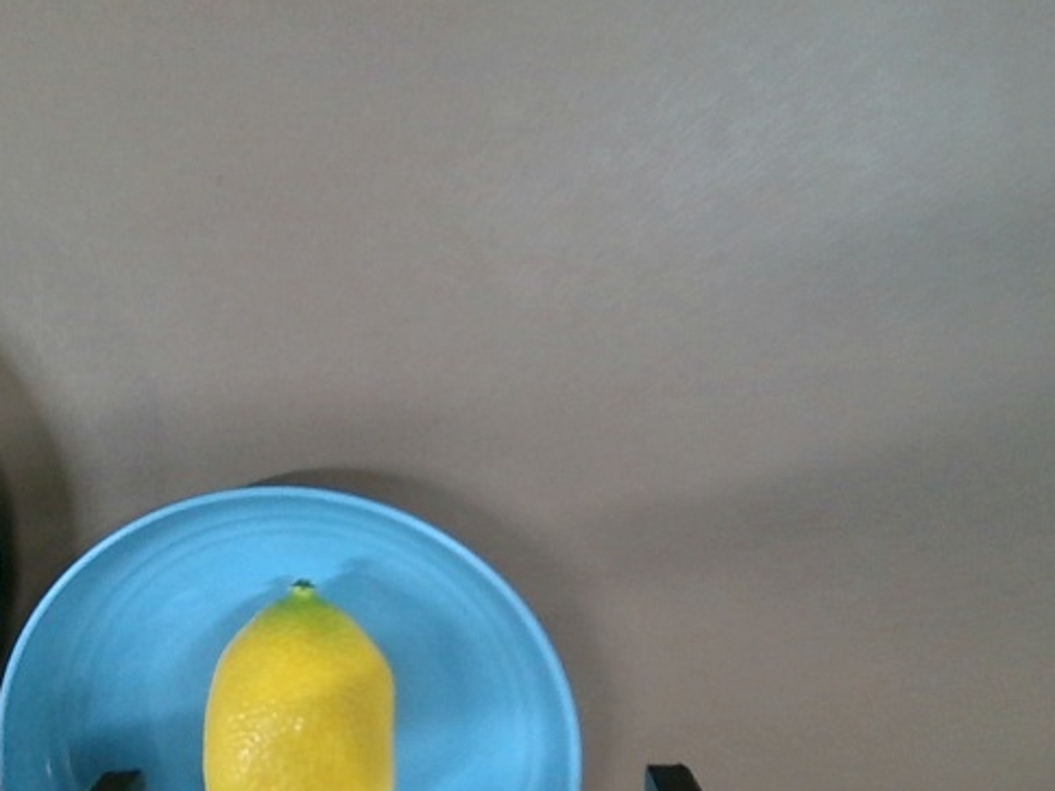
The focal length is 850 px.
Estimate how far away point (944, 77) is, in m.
0.268
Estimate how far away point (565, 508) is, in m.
0.294
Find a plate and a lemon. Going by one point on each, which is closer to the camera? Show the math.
Plate: at (112, 665), depth ~ 28.8 cm
Lemon: at (301, 702), depth ~ 24.4 cm
Comparison: 24.4 < 28.8
Closer: lemon
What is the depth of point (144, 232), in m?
0.275
